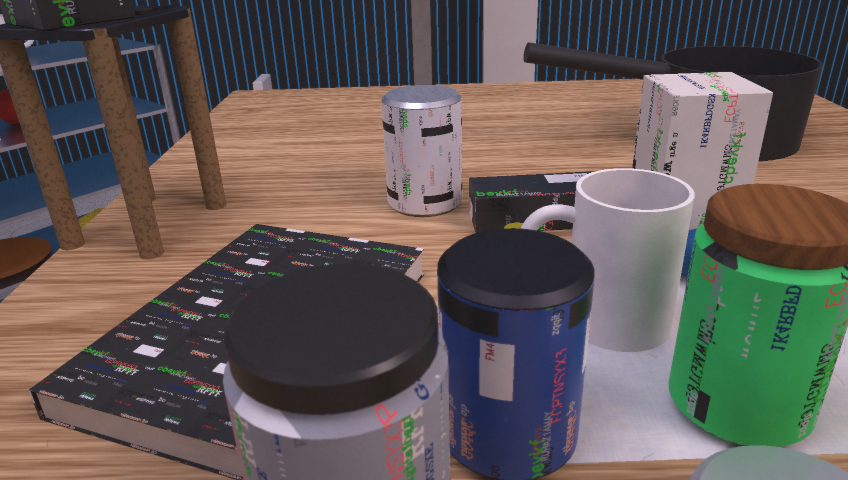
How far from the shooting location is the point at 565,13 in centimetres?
261.6

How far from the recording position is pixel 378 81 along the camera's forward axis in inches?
106.08

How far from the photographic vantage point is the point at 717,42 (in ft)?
8.89

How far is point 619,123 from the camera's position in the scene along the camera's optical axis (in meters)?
0.85

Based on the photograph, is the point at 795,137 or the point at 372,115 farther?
the point at 372,115

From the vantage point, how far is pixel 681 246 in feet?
1.28

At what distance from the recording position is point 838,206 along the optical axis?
31.2 centimetres

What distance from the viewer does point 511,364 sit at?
28.6cm

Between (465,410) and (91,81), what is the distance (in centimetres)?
279.2

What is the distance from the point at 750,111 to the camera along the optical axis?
46.2 centimetres

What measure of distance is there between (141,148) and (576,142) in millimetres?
494

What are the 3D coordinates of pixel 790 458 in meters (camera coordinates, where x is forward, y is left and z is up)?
(0.286, -0.164, -0.098)

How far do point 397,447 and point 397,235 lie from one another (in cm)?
37.6

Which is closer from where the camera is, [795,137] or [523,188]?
[523,188]

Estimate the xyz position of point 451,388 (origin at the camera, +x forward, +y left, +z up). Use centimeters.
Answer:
(31.4, -1.3, -7.3)

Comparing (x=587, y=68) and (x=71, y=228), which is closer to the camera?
(x=71, y=228)

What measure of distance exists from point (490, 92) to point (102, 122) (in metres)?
0.94

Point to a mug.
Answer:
(629,251)
